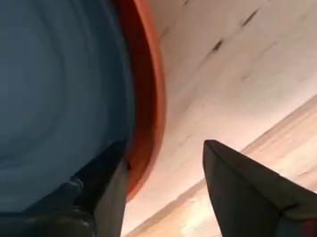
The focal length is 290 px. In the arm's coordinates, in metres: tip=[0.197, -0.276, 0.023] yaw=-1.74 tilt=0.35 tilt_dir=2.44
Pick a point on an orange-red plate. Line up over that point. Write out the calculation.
Orange-red plate: at (150, 74)
Going straight down, the gripper lands at: (166, 141)
Gap right in the image ≈ -0.008 m
Gap up in the image ≈ 0.028 m
Image right, in the arm's axes = (cos(yaw), sin(yaw)) = (cos(-1.74), sin(-1.74)) = (-0.168, -0.986)
Image up, in the arm's axes = (-sin(yaw), cos(yaw)) = (0.986, -0.168)
Move = gap right × image right + gap up × image up = -0.008 × (-0.168, -0.986) + 0.028 × (0.986, -0.168) = (0.029, 0.003) m
Goal = tip + move = (0.197, -0.276) + (0.029, 0.003) = (0.226, -0.273) m
Distance to move = √(0.029² + 0.003²) = 0.029 m
Lined up before moving (within 0.02 m)? 0.029 ≥ 0.02, so no
